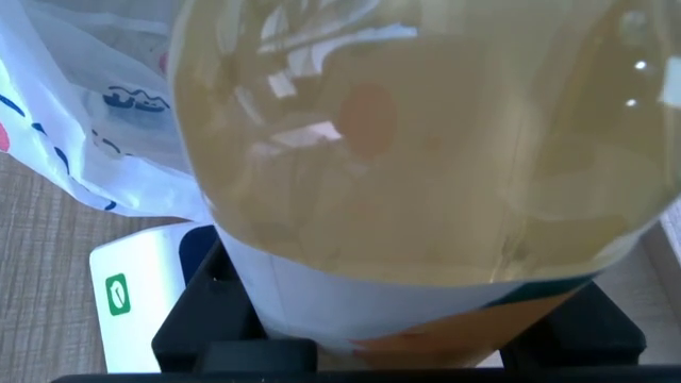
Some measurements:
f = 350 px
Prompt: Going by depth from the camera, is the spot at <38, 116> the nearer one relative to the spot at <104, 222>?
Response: yes

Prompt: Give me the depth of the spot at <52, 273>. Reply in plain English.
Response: Looks like 16.5cm.

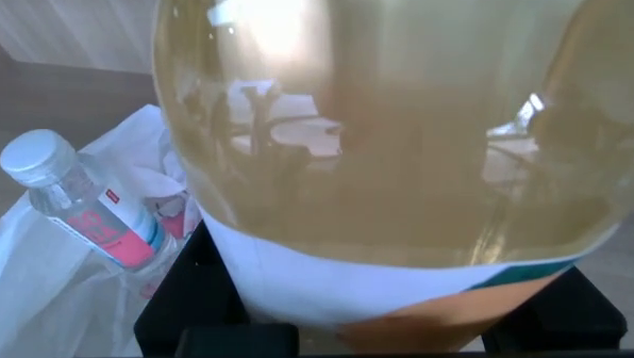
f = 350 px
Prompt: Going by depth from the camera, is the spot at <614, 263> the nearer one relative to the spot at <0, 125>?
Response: yes

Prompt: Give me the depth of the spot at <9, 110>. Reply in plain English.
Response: Looks like 52.7cm.

